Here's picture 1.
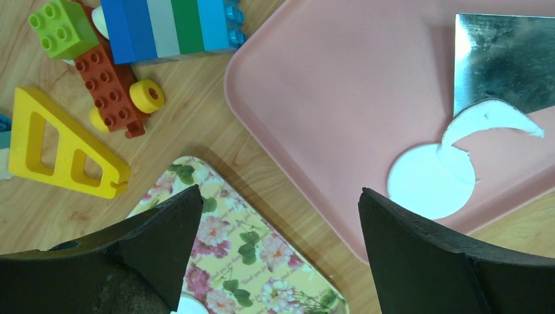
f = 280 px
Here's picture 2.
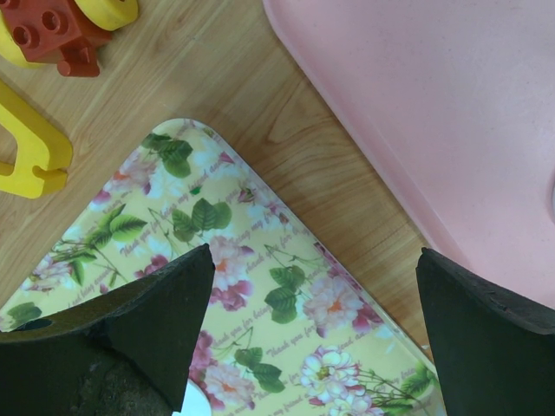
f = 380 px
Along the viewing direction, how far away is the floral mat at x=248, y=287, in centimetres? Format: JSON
{"value_cm": 20.9}
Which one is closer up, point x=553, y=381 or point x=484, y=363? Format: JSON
{"value": "point x=553, y=381"}
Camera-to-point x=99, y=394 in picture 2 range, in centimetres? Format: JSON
{"value_cm": 7.5}
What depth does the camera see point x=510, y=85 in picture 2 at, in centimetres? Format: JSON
{"value_cm": 14.6}
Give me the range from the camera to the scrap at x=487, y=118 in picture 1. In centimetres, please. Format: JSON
{"value_cm": 19.1}
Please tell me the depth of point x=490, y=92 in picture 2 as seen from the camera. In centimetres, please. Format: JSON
{"value_cm": 14.9}
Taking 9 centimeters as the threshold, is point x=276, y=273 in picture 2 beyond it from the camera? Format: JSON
{"value": true}
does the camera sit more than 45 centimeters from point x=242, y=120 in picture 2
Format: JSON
{"value": false}
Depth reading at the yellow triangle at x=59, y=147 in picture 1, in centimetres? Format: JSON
{"value_cm": 27.1}
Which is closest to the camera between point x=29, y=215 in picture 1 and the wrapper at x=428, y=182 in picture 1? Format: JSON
{"value": "wrapper at x=428, y=182 in picture 1"}
